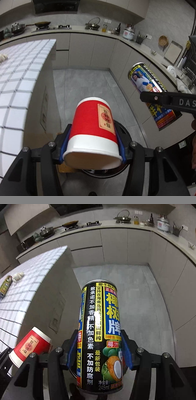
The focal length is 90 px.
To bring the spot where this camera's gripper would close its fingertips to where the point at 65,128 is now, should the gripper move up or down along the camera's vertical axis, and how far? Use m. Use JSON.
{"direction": "down", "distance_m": 0.294}

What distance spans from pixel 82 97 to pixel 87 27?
1.406 metres

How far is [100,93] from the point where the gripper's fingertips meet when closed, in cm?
132.9

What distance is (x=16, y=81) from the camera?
0.143 metres

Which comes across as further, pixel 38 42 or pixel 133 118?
pixel 133 118

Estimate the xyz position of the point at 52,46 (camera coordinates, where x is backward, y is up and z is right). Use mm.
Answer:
(-329, 237, -199)

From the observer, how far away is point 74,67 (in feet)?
5.628

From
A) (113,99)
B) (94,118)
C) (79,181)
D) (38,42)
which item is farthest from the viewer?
(113,99)

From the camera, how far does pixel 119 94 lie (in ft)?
5.079

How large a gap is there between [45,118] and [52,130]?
5.58 inches

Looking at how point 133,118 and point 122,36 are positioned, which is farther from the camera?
point 122,36

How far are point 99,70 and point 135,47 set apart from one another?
3.220 ft

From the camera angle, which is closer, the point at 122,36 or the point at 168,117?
the point at 168,117

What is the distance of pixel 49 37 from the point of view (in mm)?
1111

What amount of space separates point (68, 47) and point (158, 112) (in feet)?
5.407

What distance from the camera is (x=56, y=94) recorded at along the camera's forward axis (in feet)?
4.072

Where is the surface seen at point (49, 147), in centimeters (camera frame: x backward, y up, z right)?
(-6.3, -4.2, -4.2)

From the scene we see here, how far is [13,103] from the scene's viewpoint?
0.357 feet

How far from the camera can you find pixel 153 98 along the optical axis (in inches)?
4.80

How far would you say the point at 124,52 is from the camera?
1.340m

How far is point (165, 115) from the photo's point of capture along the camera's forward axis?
0.367 feet

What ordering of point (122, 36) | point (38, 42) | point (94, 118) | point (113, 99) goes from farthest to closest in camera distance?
point (122, 36)
point (113, 99)
point (38, 42)
point (94, 118)

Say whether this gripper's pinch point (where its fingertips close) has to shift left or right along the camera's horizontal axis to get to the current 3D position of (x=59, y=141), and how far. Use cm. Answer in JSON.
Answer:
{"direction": "left", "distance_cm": 2.8}

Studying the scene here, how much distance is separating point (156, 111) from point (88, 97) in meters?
1.243

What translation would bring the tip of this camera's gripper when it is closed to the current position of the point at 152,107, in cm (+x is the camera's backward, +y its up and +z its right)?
(-0.7, 2.7, 10.1)

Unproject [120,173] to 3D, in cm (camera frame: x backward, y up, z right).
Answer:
(-71.4, -80.1, 25.9)
